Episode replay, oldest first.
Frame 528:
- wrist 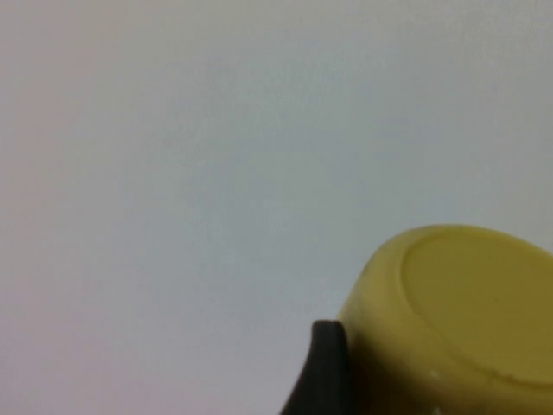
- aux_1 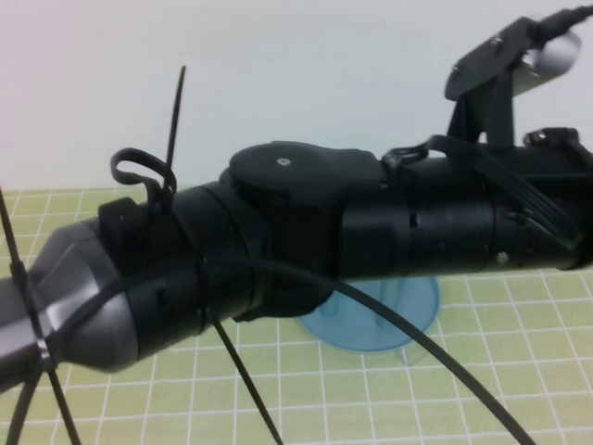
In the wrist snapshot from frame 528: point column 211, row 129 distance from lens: 42cm
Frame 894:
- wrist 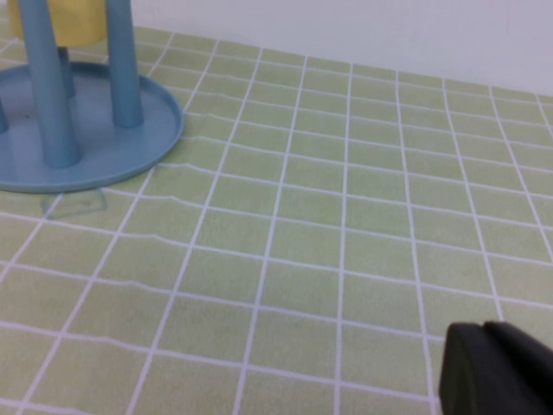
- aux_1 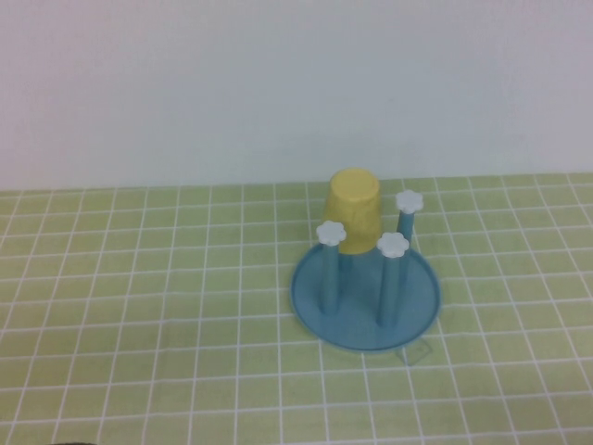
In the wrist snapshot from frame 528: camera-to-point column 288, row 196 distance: 43cm
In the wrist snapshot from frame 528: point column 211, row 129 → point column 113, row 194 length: 10cm
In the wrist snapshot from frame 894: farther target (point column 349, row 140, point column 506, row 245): point column 349, row 140
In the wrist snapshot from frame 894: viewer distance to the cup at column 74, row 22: 37cm
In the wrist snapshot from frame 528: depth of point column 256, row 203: 44cm
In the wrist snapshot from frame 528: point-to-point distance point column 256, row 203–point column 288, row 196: 3cm
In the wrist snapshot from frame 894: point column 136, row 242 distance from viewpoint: 33cm
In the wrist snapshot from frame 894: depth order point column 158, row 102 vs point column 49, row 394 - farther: point column 158, row 102
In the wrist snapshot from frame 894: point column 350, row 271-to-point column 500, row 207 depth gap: 7cm
